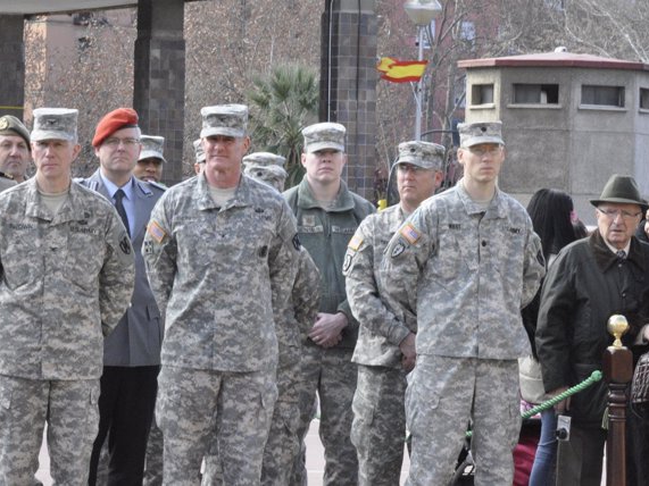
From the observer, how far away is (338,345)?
9.61 m

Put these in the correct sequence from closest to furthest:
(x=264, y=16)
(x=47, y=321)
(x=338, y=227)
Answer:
(x=47, y=321) < (x=338, y=227) < (x=264, y=16)

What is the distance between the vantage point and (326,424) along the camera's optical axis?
957 centimetres

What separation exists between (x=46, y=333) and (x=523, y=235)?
2446 mm

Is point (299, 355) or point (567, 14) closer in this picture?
point (299, 355)

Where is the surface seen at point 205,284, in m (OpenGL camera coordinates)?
(-0.58, -0.20, -8.27)

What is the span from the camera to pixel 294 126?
30939mm

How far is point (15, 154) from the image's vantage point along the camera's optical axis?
990 centimetres

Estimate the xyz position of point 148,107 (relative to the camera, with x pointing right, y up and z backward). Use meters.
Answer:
(-2.18, 1.68, -21.04)

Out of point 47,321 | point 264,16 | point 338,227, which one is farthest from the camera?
point 264,16

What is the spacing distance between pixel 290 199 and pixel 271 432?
1.42 m

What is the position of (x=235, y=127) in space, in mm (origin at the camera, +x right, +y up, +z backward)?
(-441, 574, -8454)

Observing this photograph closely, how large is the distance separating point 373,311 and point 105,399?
5.16ft

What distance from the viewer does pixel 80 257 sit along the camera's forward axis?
8.18m

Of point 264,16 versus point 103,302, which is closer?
point 103,302

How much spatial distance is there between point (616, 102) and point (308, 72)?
7291 mm

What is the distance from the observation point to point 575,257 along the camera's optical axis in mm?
9216

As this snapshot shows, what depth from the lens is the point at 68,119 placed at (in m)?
8.32

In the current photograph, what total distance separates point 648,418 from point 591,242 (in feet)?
3.49

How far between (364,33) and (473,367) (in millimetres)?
9709

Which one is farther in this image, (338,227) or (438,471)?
(338,227)

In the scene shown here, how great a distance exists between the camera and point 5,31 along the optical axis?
85.0 feet

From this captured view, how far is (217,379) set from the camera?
830cm
